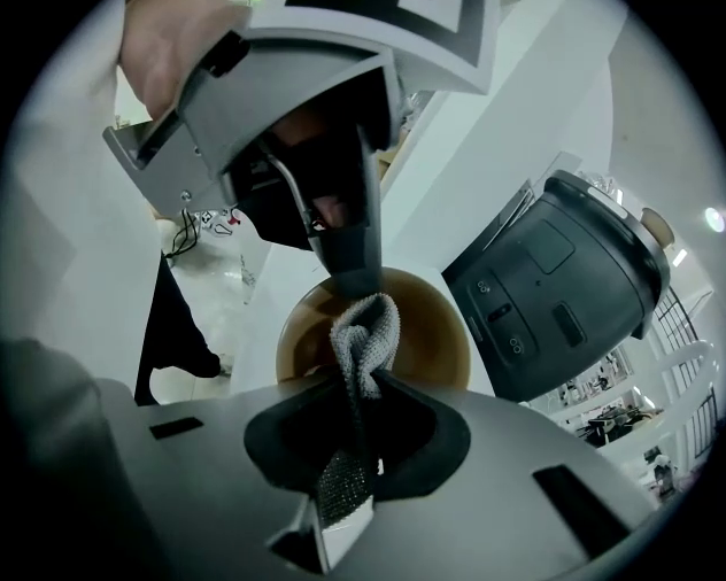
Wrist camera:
The depth at pixel (387, 339) is 10.3 cm.
In the real scene, pixel (307, 218) and pixel (480, 171) are separated by 46.1 cm, point to point.
Pixel (233, 337) sits 82.9 cm from the camera.
The depth of pixel (310, 212) is 6.6 cm.
The z-distance from the camera to pixel (412, 272) is 49.0 cm.
Along the camera's viewing axis, pixel (480, 171) is 31.2 cm out.
